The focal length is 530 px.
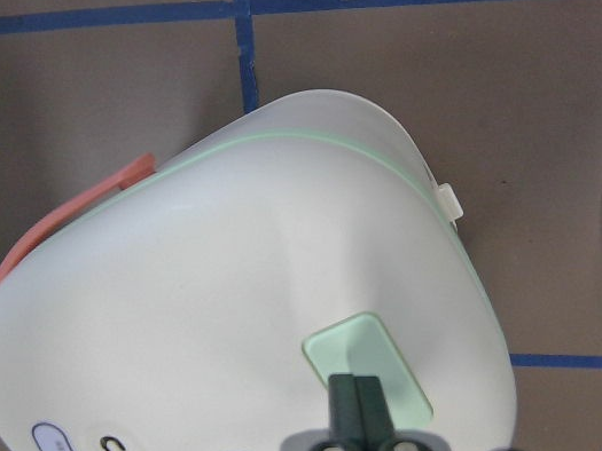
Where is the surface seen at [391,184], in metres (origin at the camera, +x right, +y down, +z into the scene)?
(0.027, -0.012, 0.159)

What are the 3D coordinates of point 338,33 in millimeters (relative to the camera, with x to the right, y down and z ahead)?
(21, -109, 297)

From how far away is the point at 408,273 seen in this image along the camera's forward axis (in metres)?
0.155

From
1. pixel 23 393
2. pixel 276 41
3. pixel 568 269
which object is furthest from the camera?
pixel 568 269

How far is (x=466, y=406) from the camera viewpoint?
16.7cm

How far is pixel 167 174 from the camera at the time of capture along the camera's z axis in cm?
17.4

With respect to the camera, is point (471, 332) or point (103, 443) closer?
point (471, 332)

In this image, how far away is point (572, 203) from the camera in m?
0.314

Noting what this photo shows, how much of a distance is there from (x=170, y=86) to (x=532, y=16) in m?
0.211

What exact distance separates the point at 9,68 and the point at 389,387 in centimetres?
31.0

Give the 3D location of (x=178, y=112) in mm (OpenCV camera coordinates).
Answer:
(-76, -70, 329)

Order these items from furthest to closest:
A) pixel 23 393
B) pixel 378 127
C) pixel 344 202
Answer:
pixel 378 127 → pixel 23 393 → pixel 344 202

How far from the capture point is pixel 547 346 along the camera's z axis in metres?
0.354

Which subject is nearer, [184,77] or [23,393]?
[23,393]

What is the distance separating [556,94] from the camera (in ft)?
0.956

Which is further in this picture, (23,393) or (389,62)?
(389,62)

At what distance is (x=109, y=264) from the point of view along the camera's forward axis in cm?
16.5

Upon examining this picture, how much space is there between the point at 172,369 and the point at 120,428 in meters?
0.033

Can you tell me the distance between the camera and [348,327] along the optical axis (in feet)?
0.512

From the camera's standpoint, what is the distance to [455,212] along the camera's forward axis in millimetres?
247

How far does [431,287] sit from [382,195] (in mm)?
31

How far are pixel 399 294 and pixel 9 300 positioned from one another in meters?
0.126

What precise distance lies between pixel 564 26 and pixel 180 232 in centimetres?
24.0
